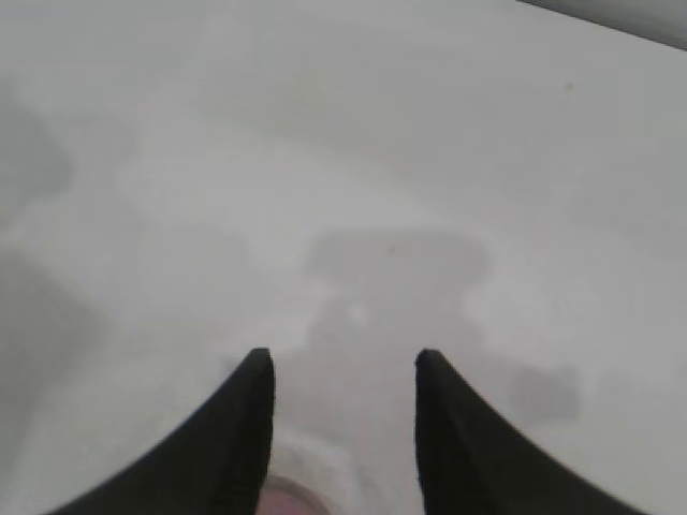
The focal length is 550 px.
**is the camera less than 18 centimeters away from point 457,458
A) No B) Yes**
B

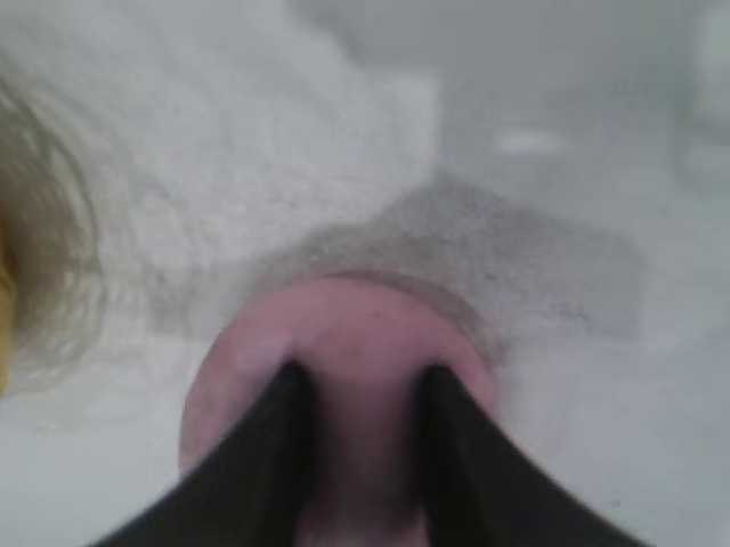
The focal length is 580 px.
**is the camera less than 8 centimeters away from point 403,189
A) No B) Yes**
A

